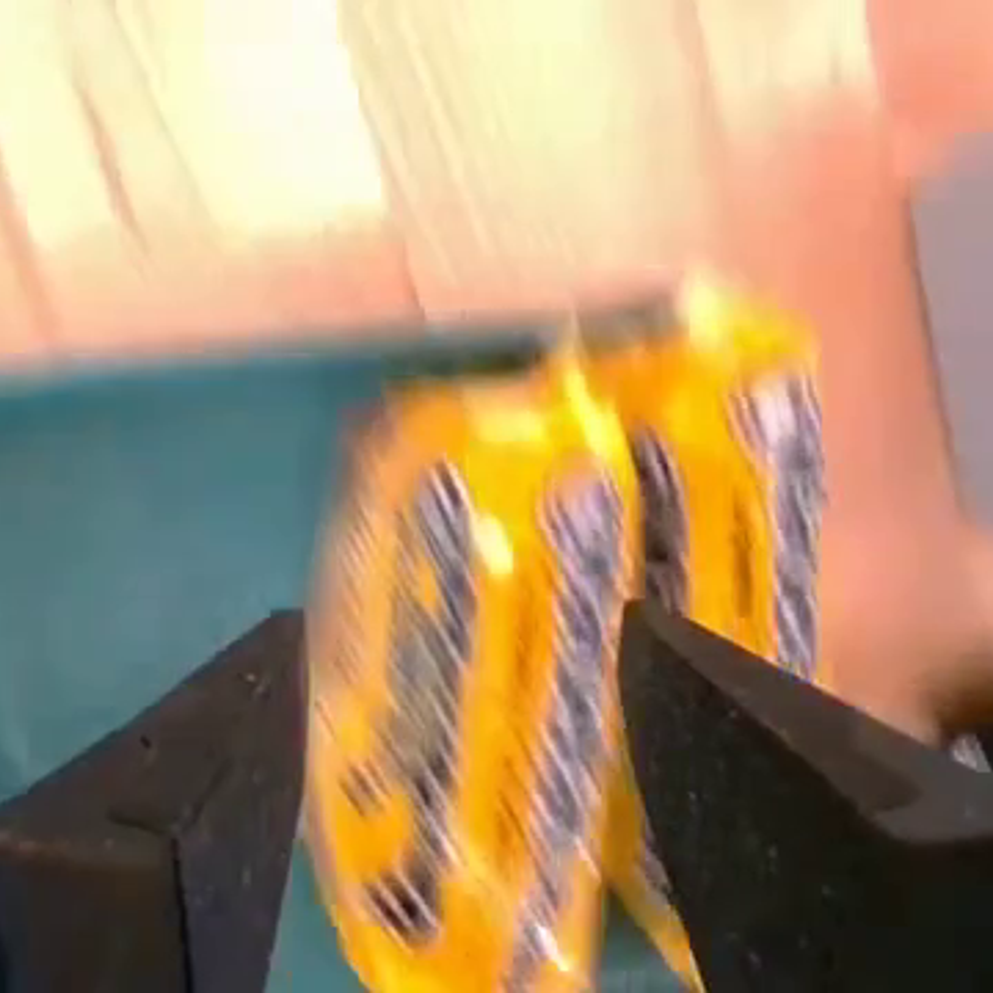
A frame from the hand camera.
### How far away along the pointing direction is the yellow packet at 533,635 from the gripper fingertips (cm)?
I'd say 5.4 cm.

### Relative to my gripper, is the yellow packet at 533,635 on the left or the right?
Right, that's it.

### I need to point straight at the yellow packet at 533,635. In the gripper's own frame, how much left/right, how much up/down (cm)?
Shift 1.9 cm to the right and 2.8 cm down.

